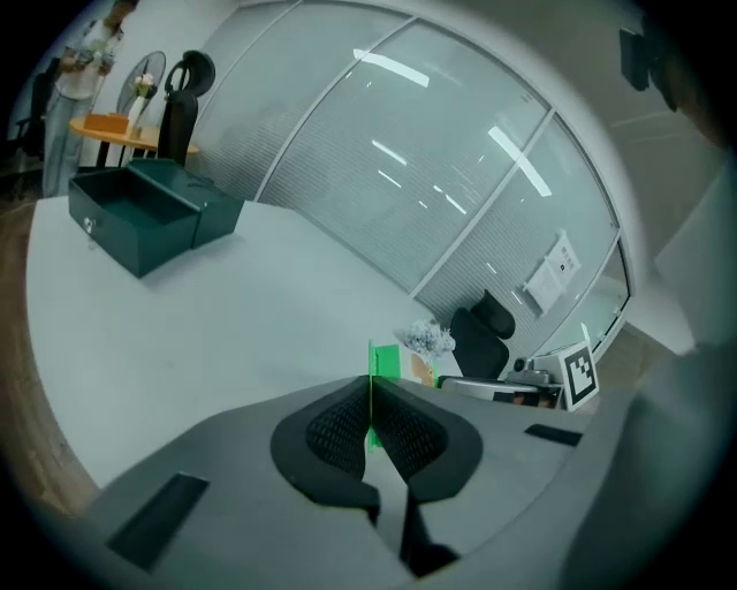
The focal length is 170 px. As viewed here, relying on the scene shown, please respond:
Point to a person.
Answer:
(81, 68)

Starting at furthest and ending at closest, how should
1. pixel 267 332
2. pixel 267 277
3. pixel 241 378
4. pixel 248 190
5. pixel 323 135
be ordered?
pixel 248 190, pixel 323 135, pixel 267 277, pixel 267 332, pixel 241 378

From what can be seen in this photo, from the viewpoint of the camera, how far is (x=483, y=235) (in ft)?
2.868

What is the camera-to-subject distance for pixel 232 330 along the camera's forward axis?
0.629 ft

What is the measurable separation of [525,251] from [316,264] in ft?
3.988

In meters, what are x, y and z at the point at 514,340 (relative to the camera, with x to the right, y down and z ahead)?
(1.092, 0.348, 1.058)

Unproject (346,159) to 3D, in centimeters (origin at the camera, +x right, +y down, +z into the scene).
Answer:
(-12.3, -74.9, 82.5)

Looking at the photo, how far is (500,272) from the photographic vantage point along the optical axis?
0.927 meters

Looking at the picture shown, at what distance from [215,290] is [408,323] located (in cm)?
55.8

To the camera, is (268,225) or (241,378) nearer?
(241,378)

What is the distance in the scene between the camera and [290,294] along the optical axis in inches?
13.04

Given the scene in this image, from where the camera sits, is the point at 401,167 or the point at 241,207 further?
the point at 401,167

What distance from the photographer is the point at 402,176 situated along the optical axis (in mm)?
827

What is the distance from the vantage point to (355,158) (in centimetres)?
81.8

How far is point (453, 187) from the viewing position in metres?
0.809

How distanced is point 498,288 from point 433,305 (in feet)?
1.452

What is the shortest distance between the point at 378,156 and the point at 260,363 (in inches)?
41.51

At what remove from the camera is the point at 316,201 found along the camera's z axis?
0.920 m
